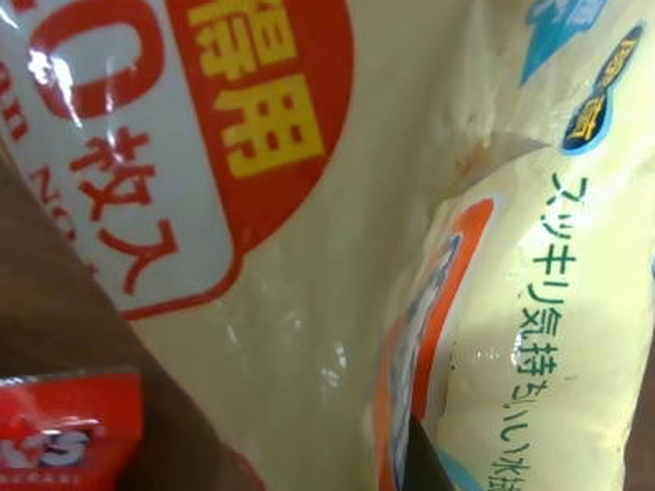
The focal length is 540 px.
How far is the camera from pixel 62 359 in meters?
0.267

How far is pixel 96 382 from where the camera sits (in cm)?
22.2

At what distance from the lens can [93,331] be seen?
0.899ft

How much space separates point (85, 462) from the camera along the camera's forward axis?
7.99 inches

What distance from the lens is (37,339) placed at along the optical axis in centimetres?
27.4

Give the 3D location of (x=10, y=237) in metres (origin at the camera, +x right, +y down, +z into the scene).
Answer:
(-0.177, -0.005, 0.313)

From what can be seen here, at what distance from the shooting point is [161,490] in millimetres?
228

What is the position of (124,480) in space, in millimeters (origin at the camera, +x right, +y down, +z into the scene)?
(-85, 99, 231)

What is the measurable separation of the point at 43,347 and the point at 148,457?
0.269 feet

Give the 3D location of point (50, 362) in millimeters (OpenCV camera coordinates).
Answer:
(-133, 57, 266)

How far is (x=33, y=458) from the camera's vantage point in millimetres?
201

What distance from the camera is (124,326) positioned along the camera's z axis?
0.274 metres

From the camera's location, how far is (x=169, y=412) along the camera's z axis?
24.6 cm

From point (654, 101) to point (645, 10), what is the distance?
17mm
